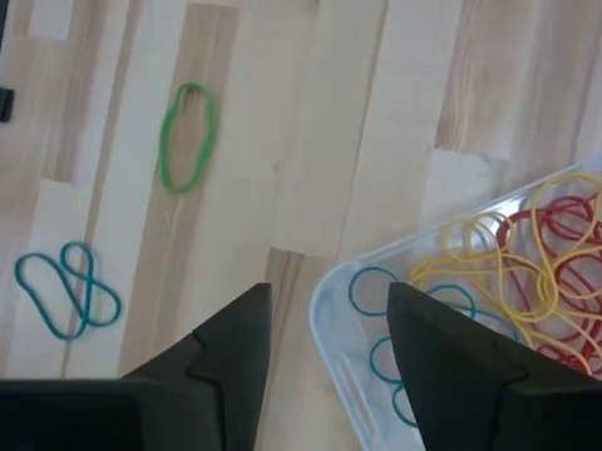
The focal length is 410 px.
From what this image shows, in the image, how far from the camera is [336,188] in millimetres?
260

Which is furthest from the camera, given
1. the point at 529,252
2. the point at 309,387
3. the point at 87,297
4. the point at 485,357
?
the point at 87,297

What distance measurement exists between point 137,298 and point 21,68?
0.633 feet

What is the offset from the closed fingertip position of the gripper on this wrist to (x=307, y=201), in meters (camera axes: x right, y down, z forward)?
(-0.004, -0.035, 0.154)

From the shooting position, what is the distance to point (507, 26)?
24.6 centimetres

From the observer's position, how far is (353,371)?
25.7cm

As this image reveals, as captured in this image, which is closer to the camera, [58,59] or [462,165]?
[462,165]

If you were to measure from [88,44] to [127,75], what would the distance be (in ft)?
0.131

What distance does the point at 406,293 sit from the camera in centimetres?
9.8

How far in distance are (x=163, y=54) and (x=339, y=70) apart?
0.401 feet

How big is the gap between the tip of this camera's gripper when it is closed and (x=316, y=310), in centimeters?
15.5

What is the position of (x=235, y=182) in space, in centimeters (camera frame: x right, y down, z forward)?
(-4.4, -2.9, 27.0)

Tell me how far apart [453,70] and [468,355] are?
0.743 ft

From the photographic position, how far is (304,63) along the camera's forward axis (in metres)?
0.265

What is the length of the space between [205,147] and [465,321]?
0.227m

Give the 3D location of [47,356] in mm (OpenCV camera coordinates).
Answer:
(-185, 95, 289)

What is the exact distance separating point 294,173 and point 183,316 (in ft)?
0.399

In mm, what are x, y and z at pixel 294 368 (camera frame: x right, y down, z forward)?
(-5, 93, 262)

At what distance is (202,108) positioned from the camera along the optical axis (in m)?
0.275

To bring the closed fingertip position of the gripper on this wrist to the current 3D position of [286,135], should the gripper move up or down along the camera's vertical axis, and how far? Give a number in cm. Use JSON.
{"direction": "up", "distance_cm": 7.8}

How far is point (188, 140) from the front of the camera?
276 millimetres

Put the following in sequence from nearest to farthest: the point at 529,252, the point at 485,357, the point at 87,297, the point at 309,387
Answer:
the point at 485,357 → the point at 529,252 → the point at 309,387 → the point at 87,297

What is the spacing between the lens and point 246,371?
0.243 ft

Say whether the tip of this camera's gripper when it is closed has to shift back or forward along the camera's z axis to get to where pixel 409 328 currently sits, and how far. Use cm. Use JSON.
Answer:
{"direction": "back", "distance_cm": 1.8}

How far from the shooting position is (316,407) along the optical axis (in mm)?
260

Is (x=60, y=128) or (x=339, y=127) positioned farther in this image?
(x=60, y=128)
